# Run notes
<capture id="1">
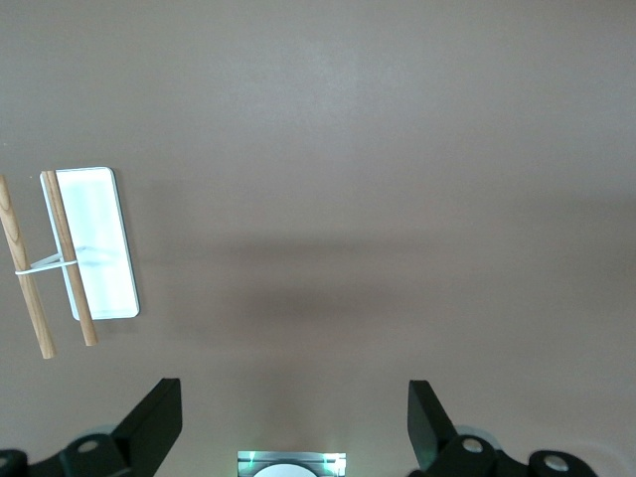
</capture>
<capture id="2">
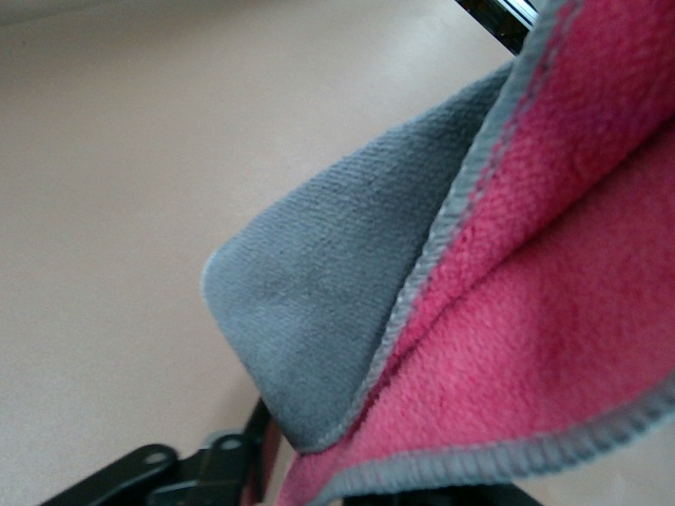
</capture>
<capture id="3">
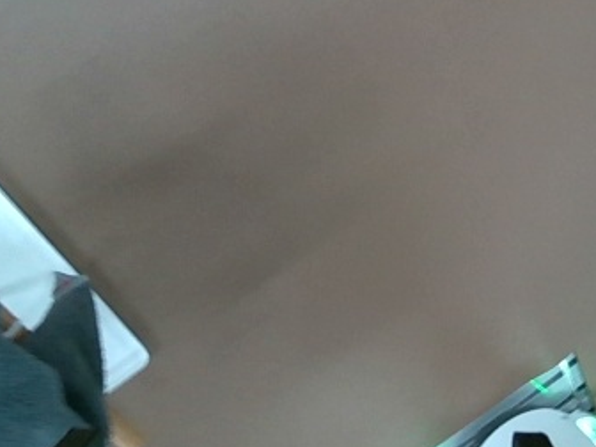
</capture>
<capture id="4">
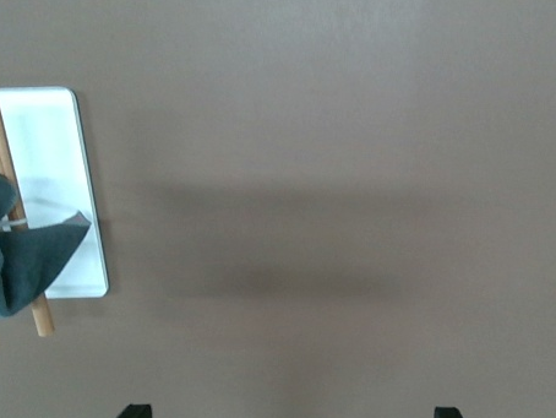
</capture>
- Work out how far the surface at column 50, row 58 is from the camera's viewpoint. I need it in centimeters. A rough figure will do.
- Approximately 53 centimetres
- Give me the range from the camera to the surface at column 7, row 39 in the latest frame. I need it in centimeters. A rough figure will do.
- Approximately 52 centimetres
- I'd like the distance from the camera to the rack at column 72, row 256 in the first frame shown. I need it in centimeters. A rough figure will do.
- Approximately 50 centimetres
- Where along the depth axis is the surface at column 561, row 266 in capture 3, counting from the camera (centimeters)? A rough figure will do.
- Approximately 67 centimetres
